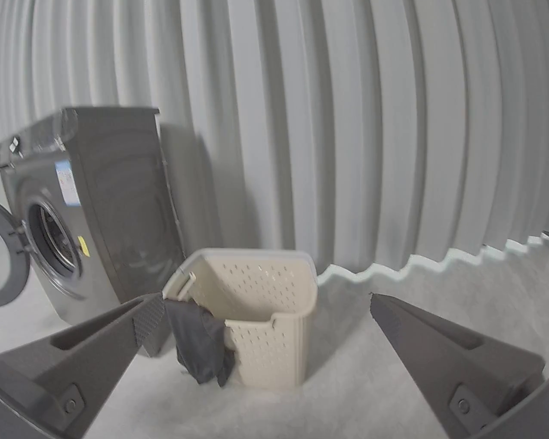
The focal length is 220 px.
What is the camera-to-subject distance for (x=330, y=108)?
2.553 ft

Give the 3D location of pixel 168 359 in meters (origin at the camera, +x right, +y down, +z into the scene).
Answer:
(-0.376, 0.524, 0.712)

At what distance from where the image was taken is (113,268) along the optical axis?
55.1cm

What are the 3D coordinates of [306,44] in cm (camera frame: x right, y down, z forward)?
(12.3, -61.8, 64.9)

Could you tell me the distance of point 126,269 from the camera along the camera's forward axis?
609 millimetres

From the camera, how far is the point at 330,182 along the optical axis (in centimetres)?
89.8

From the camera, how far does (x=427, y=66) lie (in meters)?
0.638

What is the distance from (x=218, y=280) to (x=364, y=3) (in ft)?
3.726

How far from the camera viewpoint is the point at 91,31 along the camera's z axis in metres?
0.644

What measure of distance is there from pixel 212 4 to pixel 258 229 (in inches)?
40.49

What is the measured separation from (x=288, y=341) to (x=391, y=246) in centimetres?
71.1

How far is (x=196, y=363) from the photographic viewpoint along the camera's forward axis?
0.527 metres

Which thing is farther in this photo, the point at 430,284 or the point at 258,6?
the point at 430,284

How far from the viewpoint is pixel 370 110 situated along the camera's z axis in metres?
0.740

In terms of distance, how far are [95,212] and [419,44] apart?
1.224 metres

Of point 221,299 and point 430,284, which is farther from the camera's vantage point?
point 430,284

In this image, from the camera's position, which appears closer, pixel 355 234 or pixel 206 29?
pixel 206 29

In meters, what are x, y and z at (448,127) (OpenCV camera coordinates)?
(0.717, -0.347, 0.725)

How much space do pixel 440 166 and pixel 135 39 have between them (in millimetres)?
1485

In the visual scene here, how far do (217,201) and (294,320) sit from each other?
64.8 centimetres

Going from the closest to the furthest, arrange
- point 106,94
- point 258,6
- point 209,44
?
point 258,6
point 209,44
point 106,94

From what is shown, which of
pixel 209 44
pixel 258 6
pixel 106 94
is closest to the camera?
pixel 258 6

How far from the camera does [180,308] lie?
500mm
